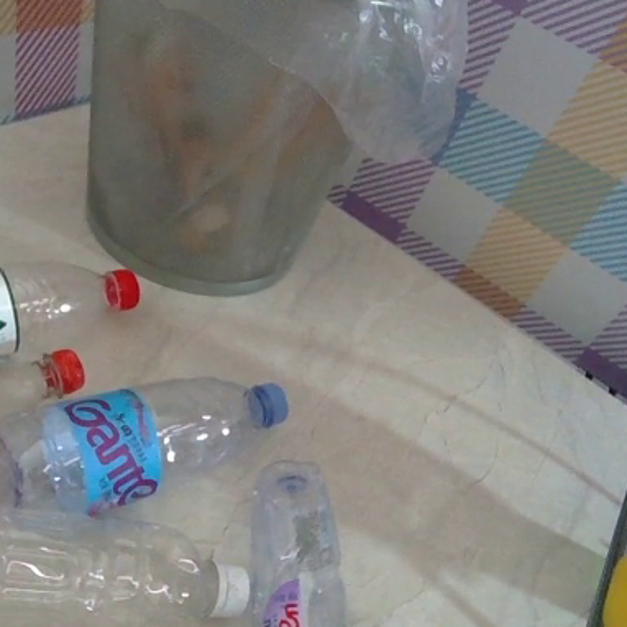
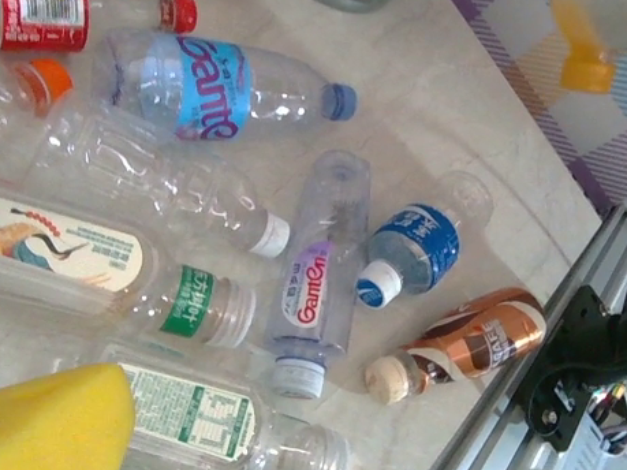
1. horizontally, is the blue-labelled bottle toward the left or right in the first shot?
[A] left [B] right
A
